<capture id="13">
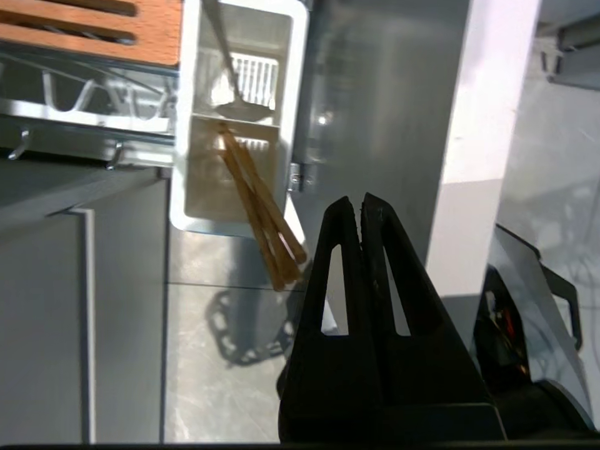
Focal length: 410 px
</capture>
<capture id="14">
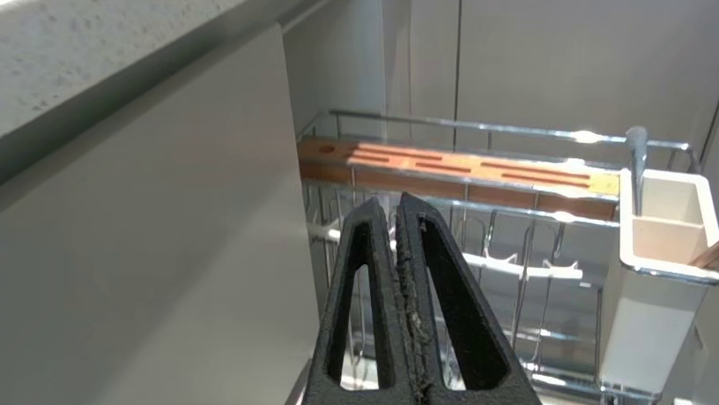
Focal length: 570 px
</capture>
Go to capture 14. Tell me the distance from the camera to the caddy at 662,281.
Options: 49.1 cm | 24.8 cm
49.1 cm
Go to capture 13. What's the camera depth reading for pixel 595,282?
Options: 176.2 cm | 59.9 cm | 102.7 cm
102.7 cm
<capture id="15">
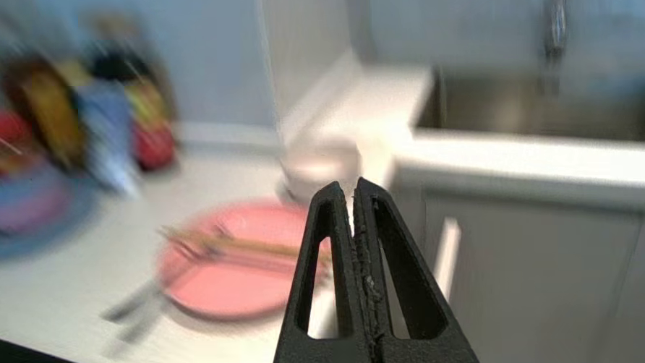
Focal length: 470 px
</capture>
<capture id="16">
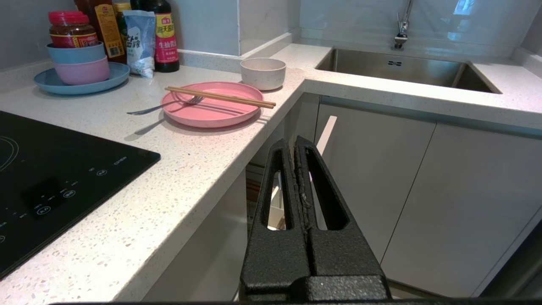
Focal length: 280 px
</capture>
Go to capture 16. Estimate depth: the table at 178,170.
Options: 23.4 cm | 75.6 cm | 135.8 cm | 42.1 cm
42.1 cm
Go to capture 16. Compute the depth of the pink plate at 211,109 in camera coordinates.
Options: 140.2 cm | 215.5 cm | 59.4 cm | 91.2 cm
59.4 cm
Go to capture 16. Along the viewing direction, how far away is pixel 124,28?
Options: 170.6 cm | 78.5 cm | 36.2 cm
78.5 cm
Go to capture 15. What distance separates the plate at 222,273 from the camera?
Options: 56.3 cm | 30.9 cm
56.3 cm
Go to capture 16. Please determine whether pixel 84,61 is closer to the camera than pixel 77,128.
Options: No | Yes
No
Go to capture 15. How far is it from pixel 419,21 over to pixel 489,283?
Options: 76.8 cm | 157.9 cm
76.8 cm
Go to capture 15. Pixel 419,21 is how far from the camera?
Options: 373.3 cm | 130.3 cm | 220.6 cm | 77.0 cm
130.3 cm
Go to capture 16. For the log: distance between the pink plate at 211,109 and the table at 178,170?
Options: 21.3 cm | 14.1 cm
21.3 cm
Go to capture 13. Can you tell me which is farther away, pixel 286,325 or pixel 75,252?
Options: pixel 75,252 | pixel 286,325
pixel 286,325
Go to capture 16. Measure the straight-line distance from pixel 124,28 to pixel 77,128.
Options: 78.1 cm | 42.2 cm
42.2 cm
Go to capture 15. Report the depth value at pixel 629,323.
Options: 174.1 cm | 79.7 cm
79.7 cm
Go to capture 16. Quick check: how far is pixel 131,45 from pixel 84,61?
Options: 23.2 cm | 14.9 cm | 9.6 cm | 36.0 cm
14.9 cm
